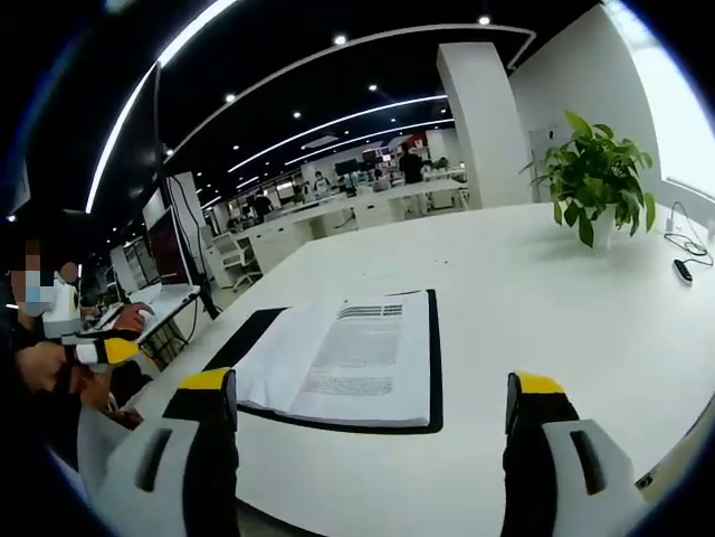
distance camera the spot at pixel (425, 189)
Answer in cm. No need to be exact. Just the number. 252
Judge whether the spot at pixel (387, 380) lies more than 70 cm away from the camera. no
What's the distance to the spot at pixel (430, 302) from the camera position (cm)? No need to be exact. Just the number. 45
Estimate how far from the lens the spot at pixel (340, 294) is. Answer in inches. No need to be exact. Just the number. 23
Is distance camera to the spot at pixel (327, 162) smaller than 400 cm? no
